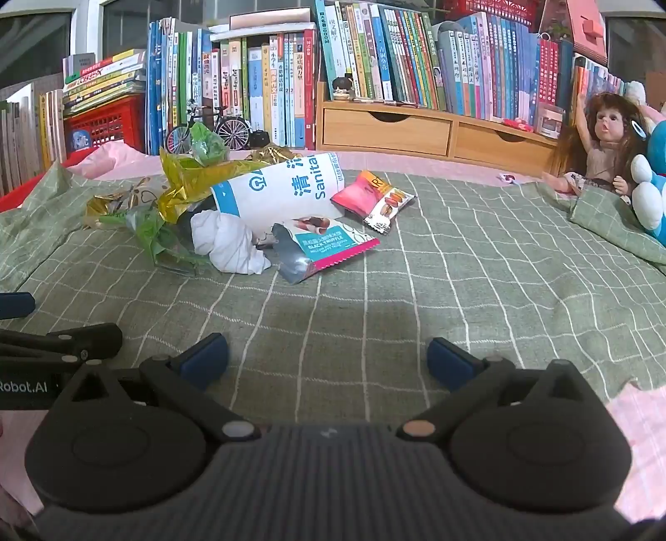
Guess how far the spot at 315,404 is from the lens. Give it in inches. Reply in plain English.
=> The spot at 315,404 sits about 4.9 inches away.
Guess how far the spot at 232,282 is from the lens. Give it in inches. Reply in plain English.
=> The spot at 232,282 sits about 7.6 inches away.
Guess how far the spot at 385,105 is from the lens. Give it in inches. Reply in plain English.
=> The spot at 385,105 sits about 19.9 inches away.
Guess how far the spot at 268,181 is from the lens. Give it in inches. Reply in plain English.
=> The spot at 268,181 sits about 8.9 inches away.
